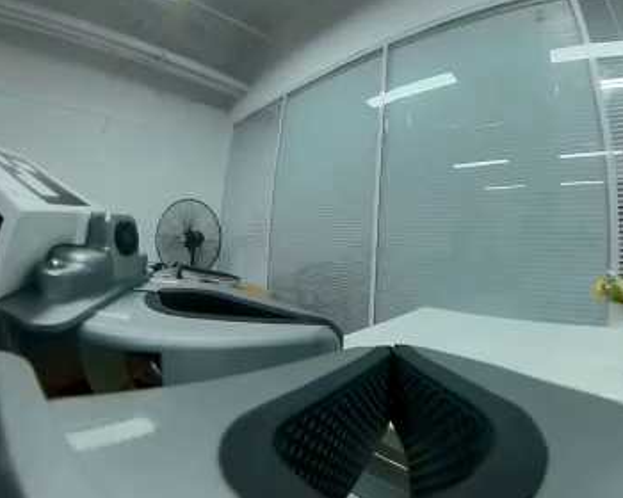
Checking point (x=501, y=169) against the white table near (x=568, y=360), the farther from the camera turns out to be point (x=501, y=169).
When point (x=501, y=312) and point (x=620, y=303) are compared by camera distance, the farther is point (x=501, y=312).
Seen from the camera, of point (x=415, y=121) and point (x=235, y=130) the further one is point (x=235, y=130).
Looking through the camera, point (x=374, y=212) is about 141 cm away.
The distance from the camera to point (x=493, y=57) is 86 cm.
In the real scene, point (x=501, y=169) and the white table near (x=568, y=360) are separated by 97 cm, point to point.
